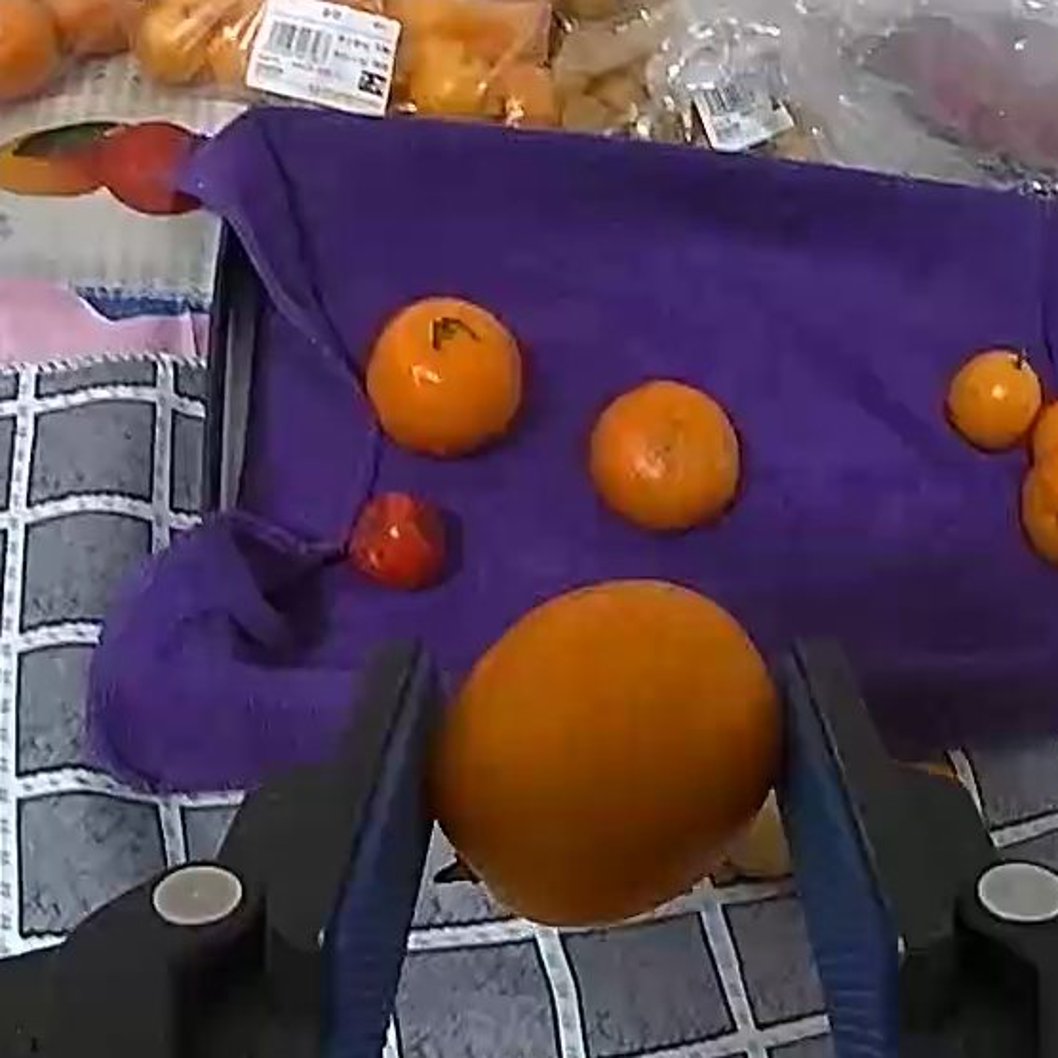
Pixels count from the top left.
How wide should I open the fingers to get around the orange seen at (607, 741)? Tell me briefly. I'd estimate 3.5 cm.
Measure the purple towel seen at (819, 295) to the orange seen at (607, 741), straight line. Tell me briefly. It's about 33.5 cm.
